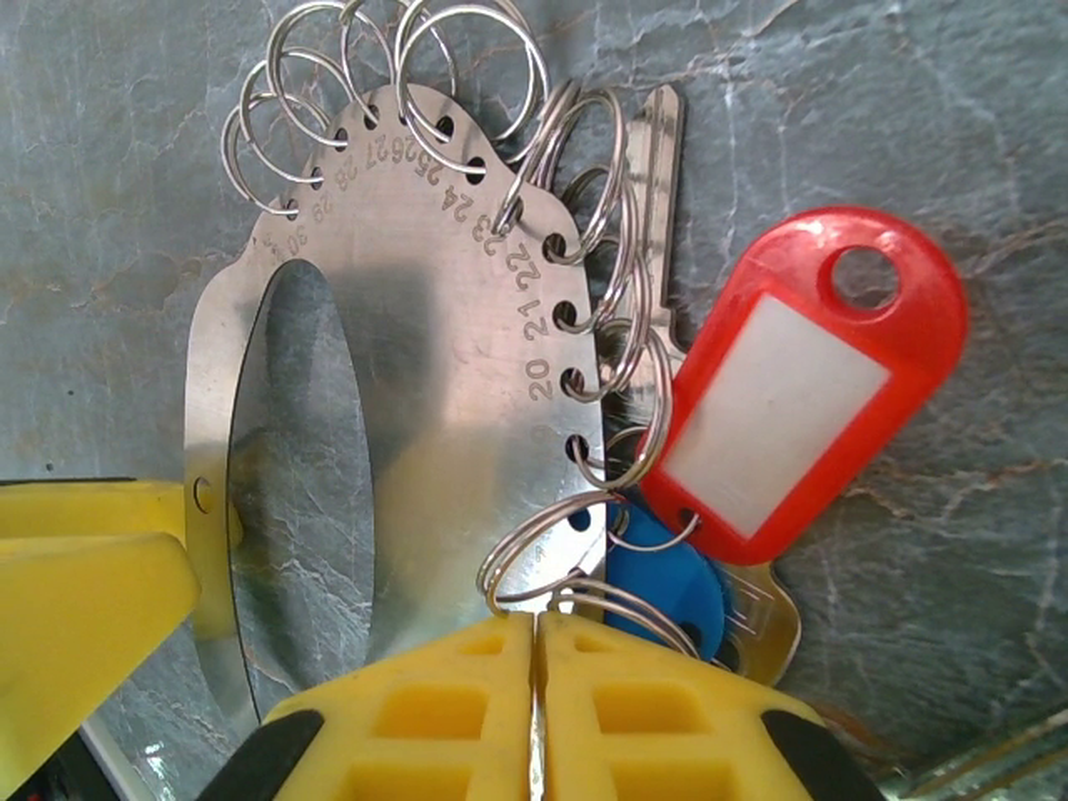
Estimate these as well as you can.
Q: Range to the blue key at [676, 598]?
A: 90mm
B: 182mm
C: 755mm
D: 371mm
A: A
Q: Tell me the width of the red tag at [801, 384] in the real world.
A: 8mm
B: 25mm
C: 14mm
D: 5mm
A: B
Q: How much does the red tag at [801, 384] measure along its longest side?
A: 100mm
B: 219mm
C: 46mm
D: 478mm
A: C
